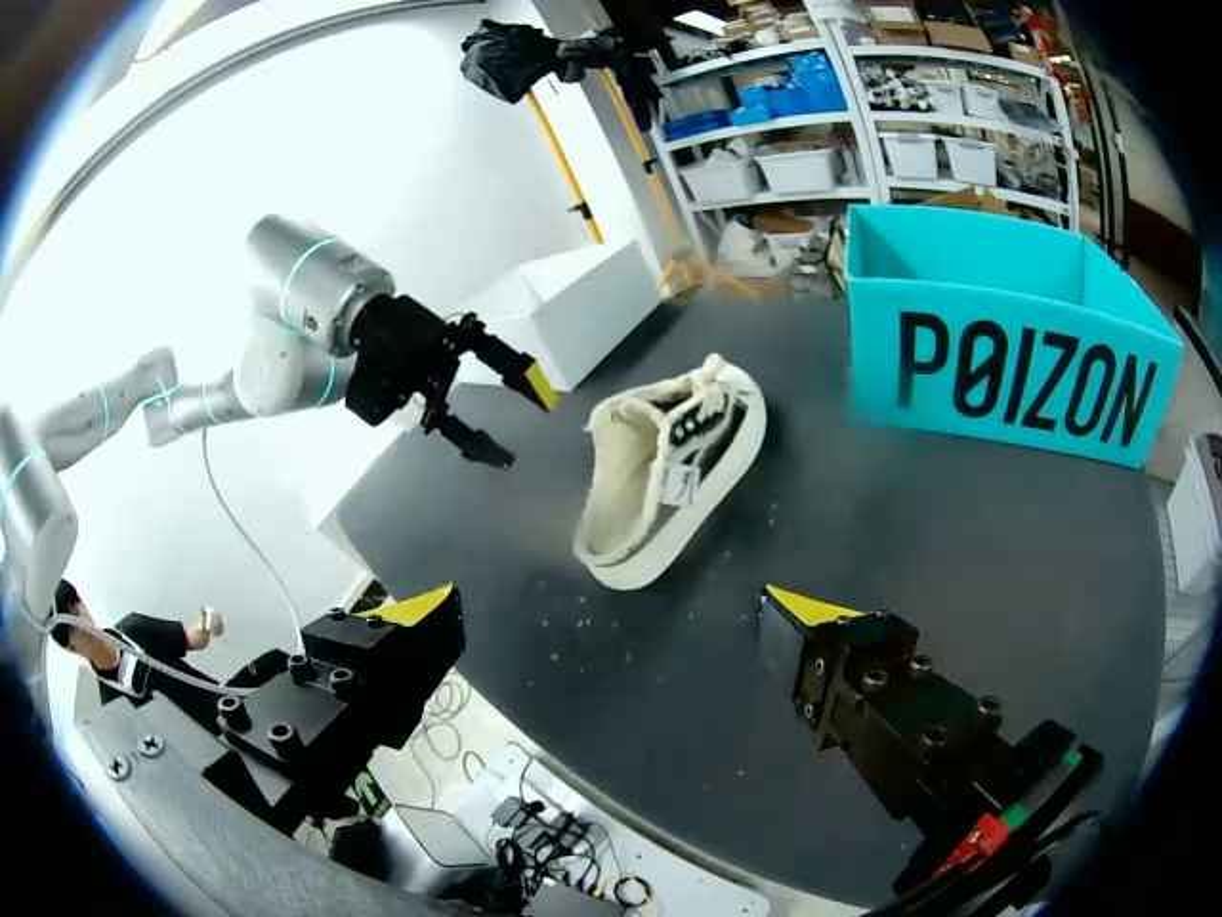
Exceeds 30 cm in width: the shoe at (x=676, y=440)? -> no
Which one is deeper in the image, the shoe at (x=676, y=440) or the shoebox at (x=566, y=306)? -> the shoebox
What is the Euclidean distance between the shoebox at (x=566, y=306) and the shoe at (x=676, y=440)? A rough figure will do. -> 35 cm
